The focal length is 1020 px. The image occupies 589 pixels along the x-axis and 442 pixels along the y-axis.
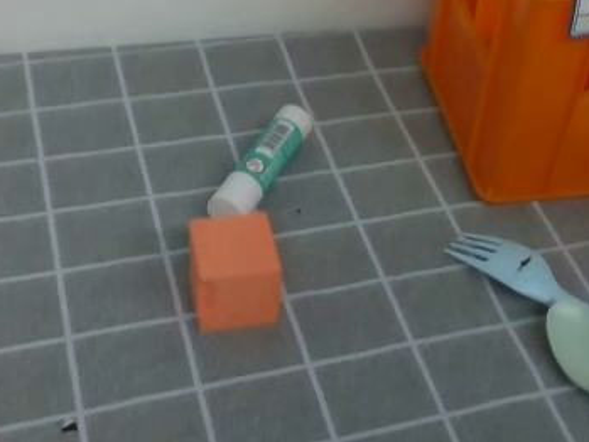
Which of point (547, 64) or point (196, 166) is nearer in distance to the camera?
point (547, 64)

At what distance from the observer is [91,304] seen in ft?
1.587

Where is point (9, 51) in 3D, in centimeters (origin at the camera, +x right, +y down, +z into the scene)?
(-17.0, -10.2, 62.4)

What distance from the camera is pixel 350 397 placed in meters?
0.451

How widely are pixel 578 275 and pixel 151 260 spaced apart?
0.213 m

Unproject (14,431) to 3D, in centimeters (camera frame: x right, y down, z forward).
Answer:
(-11.5, 8.6, 43.4)

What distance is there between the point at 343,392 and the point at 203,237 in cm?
9.4

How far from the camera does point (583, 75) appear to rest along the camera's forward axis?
48.0 cm

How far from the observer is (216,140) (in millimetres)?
572

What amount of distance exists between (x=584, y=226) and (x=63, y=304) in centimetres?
26.8

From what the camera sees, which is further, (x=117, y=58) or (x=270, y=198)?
(x=117, y=58)

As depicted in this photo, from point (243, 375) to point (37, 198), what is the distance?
0.508ft

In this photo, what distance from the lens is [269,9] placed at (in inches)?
25.19

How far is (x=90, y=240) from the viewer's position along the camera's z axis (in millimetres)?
514

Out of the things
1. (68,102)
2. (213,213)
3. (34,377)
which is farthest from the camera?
(68,102)

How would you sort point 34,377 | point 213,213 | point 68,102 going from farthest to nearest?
point 68,102
point 213,213
point 34,377

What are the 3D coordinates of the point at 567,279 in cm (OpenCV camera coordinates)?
(13.7, 2.9, 50.7)

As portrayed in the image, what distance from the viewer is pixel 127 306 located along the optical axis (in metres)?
0.484

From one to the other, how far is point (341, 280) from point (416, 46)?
21.1 centimetres

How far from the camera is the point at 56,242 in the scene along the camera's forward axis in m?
0.512

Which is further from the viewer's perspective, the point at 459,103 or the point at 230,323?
the point at 459,103

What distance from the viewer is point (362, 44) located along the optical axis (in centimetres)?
64.5

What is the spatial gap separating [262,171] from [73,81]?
14.7cm
